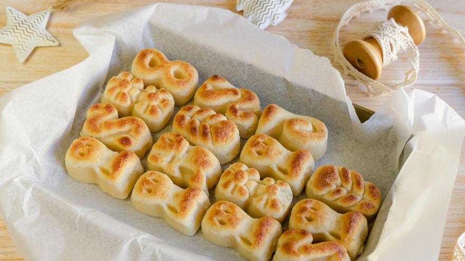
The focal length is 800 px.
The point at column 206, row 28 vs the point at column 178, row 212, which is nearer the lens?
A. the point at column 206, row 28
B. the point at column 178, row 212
B

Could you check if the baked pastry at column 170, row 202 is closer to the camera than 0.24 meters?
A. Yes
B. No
B

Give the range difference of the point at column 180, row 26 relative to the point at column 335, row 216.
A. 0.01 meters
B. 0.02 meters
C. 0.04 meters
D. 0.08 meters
D

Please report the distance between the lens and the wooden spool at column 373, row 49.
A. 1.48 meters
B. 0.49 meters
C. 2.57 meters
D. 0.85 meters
B

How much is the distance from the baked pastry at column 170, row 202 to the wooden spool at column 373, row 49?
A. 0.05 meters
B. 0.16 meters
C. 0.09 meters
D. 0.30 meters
B

